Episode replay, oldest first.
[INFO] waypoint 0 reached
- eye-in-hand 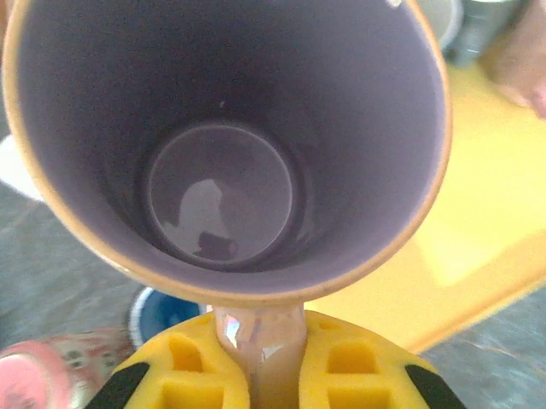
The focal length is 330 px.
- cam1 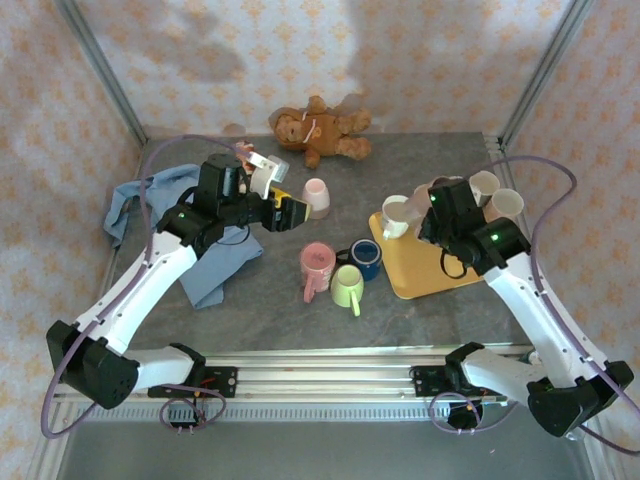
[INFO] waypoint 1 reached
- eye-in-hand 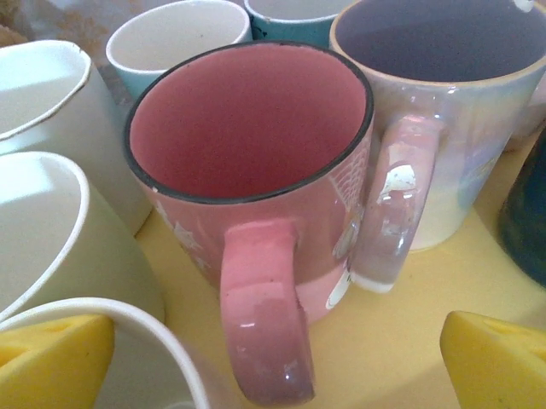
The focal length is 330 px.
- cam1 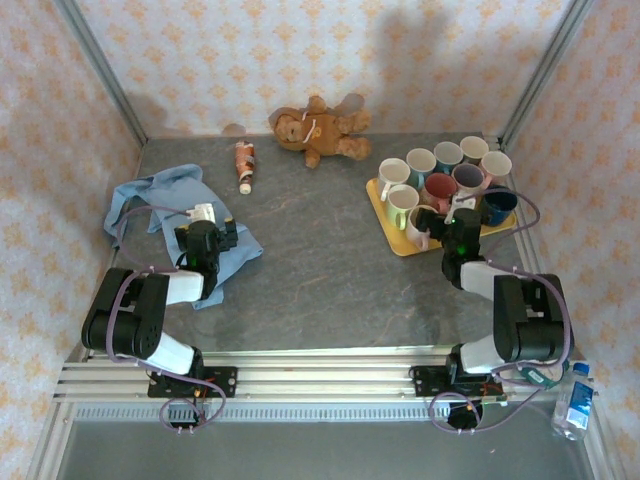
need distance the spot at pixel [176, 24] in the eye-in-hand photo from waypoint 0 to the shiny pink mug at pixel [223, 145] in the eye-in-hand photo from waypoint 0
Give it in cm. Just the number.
5.8

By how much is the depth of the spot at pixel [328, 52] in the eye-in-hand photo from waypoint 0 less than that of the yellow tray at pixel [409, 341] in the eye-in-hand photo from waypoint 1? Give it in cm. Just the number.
7.6

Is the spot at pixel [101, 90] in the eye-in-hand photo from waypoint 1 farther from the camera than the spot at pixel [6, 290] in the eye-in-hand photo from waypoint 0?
No.

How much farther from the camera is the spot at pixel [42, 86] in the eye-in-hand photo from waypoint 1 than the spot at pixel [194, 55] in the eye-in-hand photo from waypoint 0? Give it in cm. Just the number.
7.9

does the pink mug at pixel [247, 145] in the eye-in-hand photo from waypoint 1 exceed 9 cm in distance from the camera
Yes.

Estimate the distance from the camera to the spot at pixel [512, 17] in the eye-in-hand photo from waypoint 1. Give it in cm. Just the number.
13.8

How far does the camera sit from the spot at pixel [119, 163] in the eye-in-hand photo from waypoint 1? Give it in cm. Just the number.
18.4

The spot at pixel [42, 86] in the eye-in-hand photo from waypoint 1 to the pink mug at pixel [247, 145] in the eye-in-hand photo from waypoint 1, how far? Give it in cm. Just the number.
12.8

